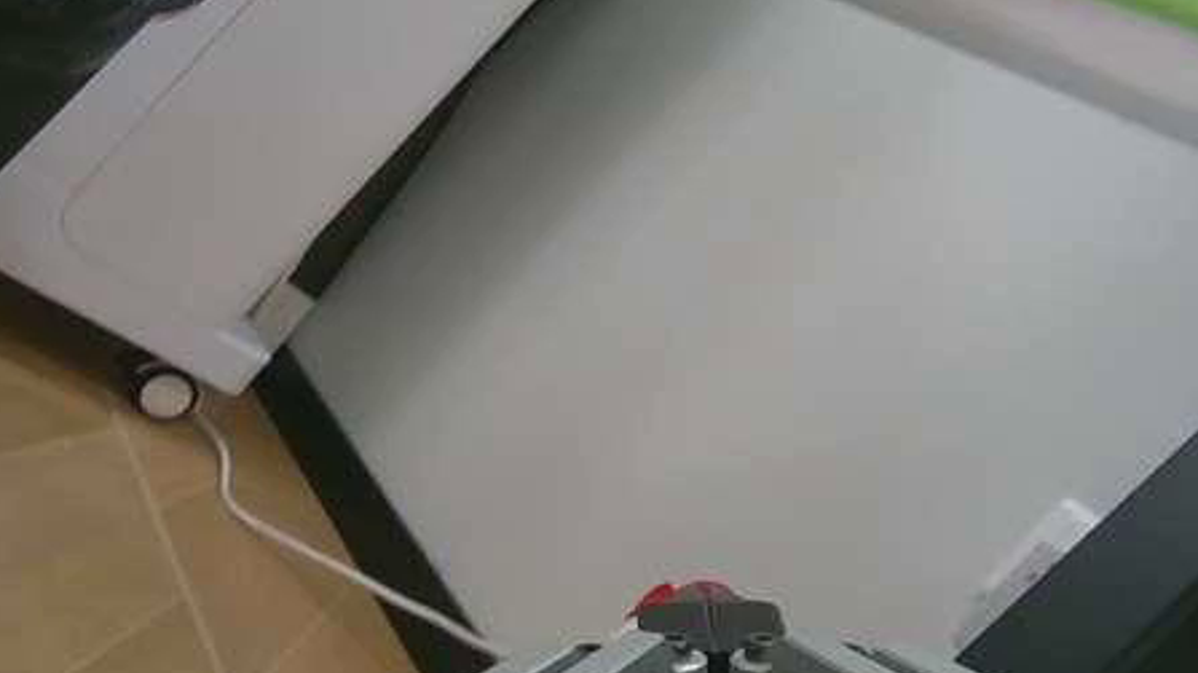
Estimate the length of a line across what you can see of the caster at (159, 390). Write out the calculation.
True span ≈ 5.9 cm
Edge pixels: (124, 373), (191, 406)
Span in the image = √((191 - 124)² + (406 - 373)²) = 75 px
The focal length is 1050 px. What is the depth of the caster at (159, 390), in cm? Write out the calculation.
Depth = focal length · true span / span in the image = 1050 · 5.9 / 75 = 82.6 cm
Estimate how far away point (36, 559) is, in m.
0.596
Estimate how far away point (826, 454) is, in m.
0.773
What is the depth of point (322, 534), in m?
0.958
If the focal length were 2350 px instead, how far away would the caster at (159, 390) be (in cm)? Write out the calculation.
Depth = focal length · true span / span in the image = 2350 · 5.9 / 75 = 184.9 cm
